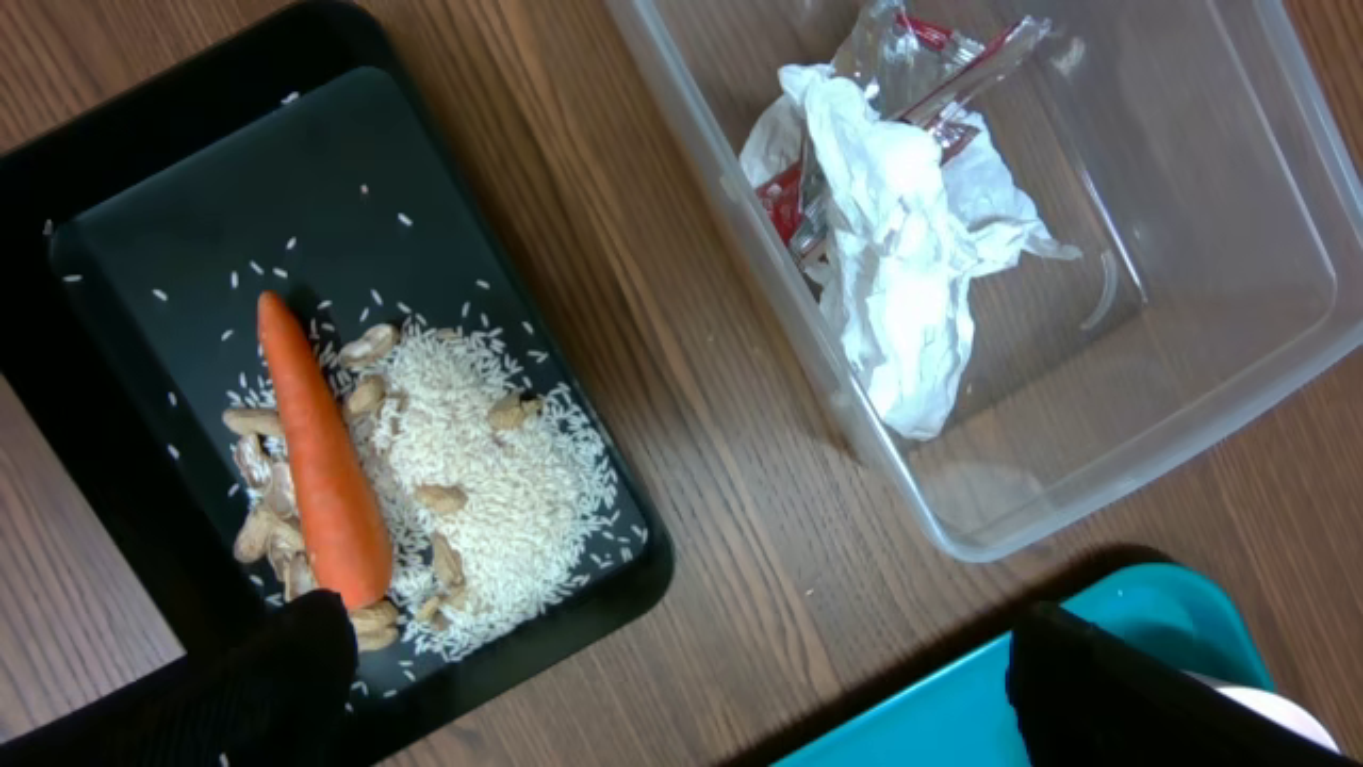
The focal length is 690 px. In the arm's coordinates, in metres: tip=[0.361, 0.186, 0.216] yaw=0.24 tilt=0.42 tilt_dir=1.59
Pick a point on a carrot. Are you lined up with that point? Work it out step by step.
Carrot: pixel (348, 542)
Spot straight below the gripper: (634, 439)
Gap right in the picture: about -0.117 m
Gap up in the picture: about -0.039 m
Picture right, in the arm's axes = (cos(yaw), sin(yaw)) = (cos(0.24), sin(0.24)) = (0.971, 0.238)
Picture up, in the arm's axes = (-sin(yaw), cos(yaw)) = (-0.238, 0.971)
Move = gap right * picture right + gap up * picture up = -0.117 * (0.971, 0.238) + (-0.039) * (-0.238, 0.971) = (-0.104, -0.066) m
Goal = tip + move = (0.361, 0.186) + (-0.104, -0.066) = (0.257, 0.120) m
Length of the move = sqrt((-0.104)^2 + (-0.066)^2) = 0.123 m
Lined up (within 0.02 m)? 0.123 >= 0.02, so no
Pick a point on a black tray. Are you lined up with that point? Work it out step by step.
Black tray: pixel (162, 192)
Spot straight below the gripper: (634, 439)
Gap right in the picture: about -0.201 m
Gap up in the picture: about 0.105 m
Picture right, in the arm's axes = (cos(yaw), sin(yaw)) = (cos(0.24), sin(0.24)) = (0.971, 0.238)
Picture up, in the arm's axes = (-sin(yaw), cos(yaw)) = (-0.238, 0.971)
Move = gap right * picture right + gap up * picture up = -0.201 * (0.971, 0.238) + 0.105 * (-0.238, 0.971) = (-0.220, 0.054) m
Goal = tip + move = (0.361, 0.186) + (-0.220, 0.054) = (0.141, 0.240) m
Length of the move = sqrt((-0.220)^2 + 0.054^2) = 0.227 m
Lined up (within 0.02 m)? 0.227 >= 0.02, so no
